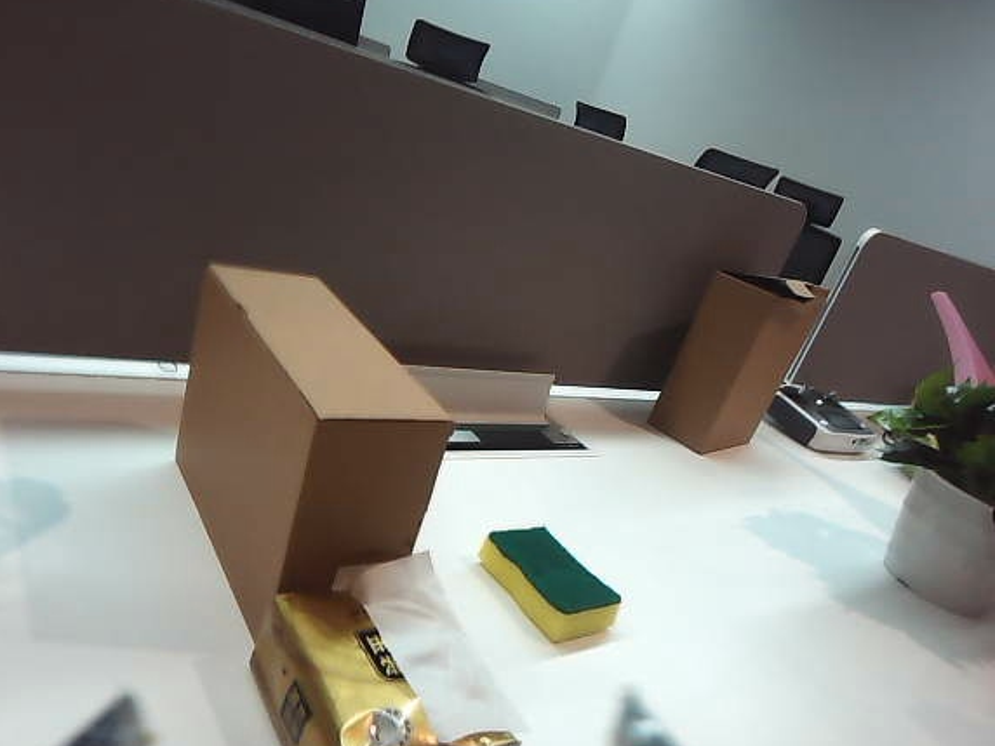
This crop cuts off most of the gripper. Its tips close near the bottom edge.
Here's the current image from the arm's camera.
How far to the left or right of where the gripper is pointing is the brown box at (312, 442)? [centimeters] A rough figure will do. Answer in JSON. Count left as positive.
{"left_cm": 7}
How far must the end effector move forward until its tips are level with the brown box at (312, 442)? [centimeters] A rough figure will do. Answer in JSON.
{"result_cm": 31}
